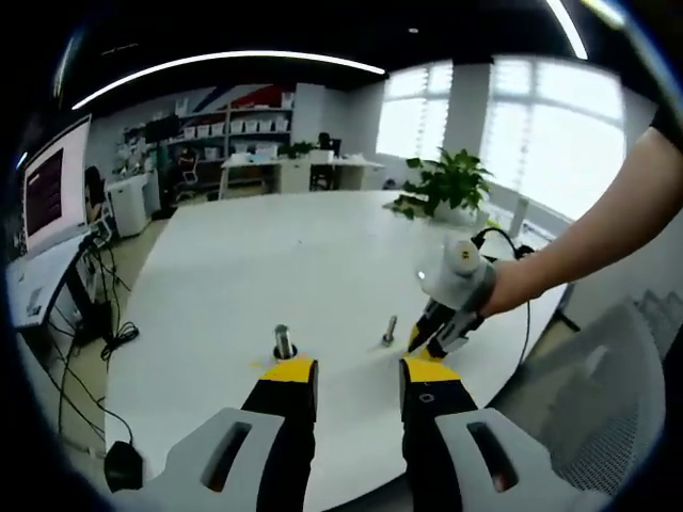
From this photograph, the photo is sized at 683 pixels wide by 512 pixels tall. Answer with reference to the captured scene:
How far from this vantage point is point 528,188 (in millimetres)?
1799

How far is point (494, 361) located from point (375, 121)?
4.604m

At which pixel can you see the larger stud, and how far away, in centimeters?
(283, 342), 27.3 centimeters

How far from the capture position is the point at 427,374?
0.284 feet

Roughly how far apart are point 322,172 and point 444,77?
2.726 meters

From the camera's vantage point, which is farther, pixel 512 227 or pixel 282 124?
pixel 282 124

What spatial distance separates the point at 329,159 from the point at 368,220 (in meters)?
2.496

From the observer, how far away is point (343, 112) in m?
4.733

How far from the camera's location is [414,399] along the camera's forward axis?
0.071 metres

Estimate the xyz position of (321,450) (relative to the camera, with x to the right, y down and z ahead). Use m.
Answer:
(-0.039, 0.220, 0.190)

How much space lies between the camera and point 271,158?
2901 millimetres

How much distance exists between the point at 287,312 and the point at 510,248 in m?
0.942

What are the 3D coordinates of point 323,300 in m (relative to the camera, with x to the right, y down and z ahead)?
(-0.062, 0.078, 0.434)

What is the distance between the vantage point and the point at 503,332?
0.387 meters

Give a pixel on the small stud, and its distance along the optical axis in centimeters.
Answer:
[390, 331], 33.6 centimeters

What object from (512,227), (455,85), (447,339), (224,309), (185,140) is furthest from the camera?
(185,140)

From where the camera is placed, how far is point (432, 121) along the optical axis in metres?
2.765

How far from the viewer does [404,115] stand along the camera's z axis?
3.199 m

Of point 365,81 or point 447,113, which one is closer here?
point 447,113
